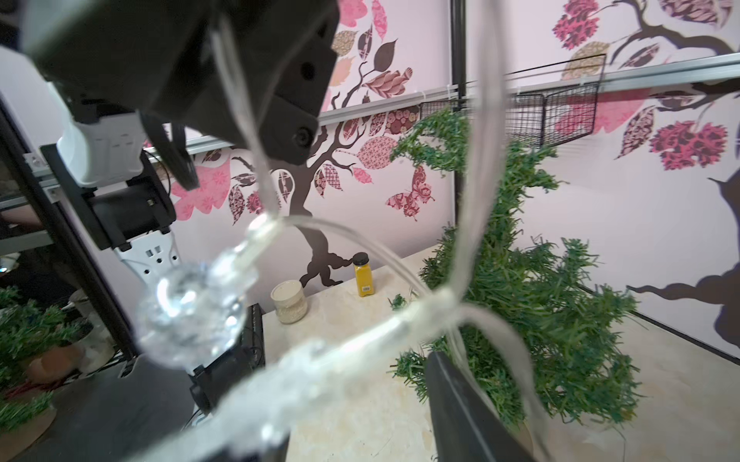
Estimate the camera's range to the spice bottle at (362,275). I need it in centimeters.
68.5
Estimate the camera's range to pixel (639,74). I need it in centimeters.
43.3
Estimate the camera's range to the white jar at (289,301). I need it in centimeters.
64.0
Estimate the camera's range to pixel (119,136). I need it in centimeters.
22.2
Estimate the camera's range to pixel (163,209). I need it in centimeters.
33.3
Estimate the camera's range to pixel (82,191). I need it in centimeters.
27.3
